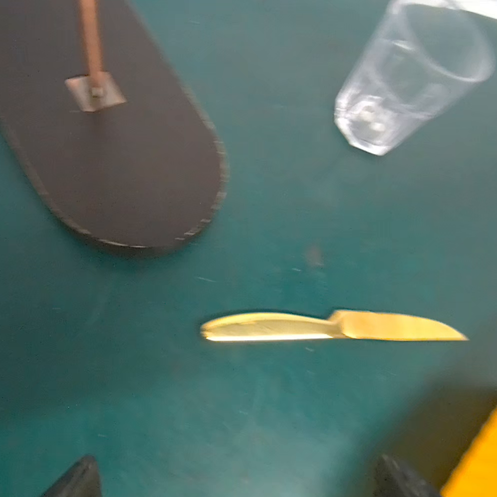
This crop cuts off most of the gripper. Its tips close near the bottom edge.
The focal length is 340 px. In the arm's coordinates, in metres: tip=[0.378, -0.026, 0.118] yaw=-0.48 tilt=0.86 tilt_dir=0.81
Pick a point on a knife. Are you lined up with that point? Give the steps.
Knife: at (349, 323)
Where the gripper would land if it went straight down: (186, 450)
Offset right in the image ≈ 0.116 m
Offset up in the image ≈ 0.078 m
Image right, in the arm's axes = (cos(yaw), sin(yaw)) = (cos(-0.48), sin(-0.48)) = (0.887, -0.462)
Image up, in the arm's axes = (-sin(yaw), cos(yaw)) = (0.462, 0.887)
Move = offset right × image right + offset up × image up = 0.116 × (0.887, -0.462) + 0.078 × (0.462, 0.887) = (0.139, 0.016) m
New position = tip + move = (0.378, -0.026) + (0.139, 0.016) = (0.517, -0.010) m
Length of the move = √(0.139² + 0.016²) = 0.140 m
Lined up (within 0.02 m)? 0.140 ≥ 0.02, so no
